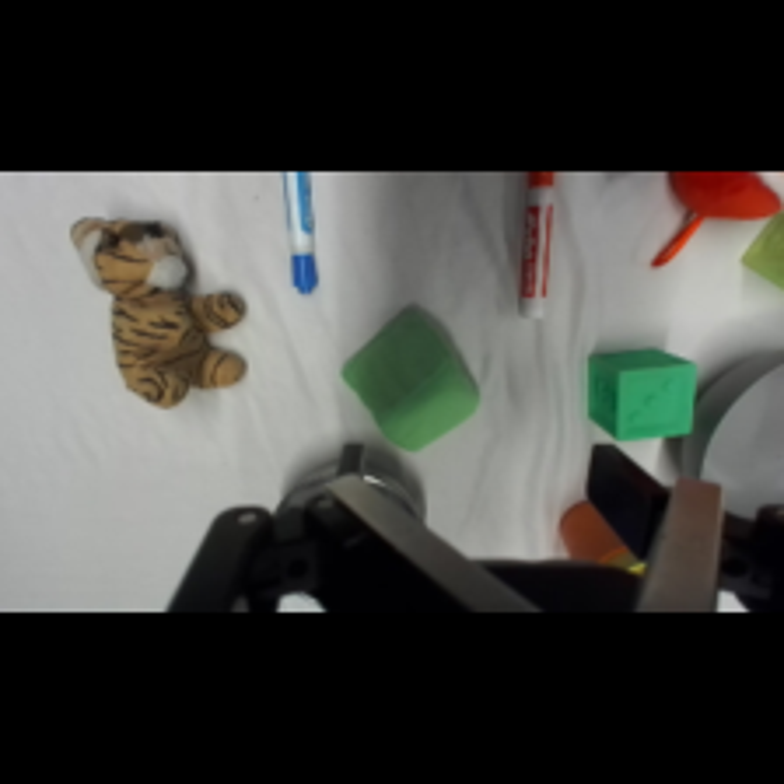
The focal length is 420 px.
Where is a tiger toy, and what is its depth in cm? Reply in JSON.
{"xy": [159, 309], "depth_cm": 30.3}
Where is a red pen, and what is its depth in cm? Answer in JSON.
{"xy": [533, 243], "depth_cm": 31.2}
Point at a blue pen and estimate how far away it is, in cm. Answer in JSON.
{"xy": [302, 232], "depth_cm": 31.5}
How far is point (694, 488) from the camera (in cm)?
10.5
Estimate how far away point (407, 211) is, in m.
0.32
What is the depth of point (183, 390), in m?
0.33
